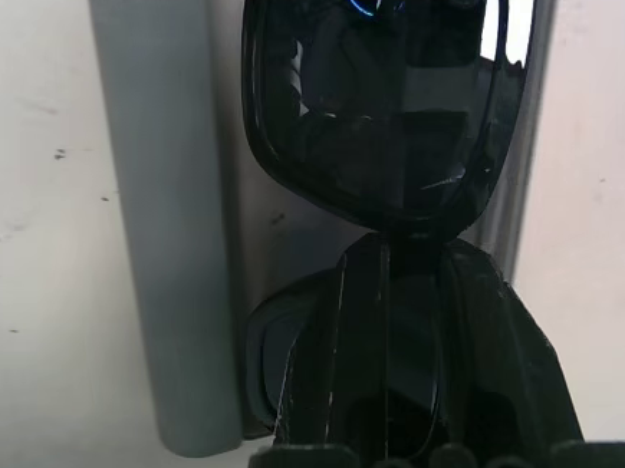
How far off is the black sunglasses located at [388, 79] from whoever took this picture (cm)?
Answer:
10.7 centimetres
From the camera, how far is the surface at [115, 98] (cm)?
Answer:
10.9 centimetres
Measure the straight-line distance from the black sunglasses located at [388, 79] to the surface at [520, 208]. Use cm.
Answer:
10.2 centimetres
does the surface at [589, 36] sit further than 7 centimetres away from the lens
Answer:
Yes
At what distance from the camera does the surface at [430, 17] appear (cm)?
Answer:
10.2 centimetres
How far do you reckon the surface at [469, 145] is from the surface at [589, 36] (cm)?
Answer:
9.1 centimetres
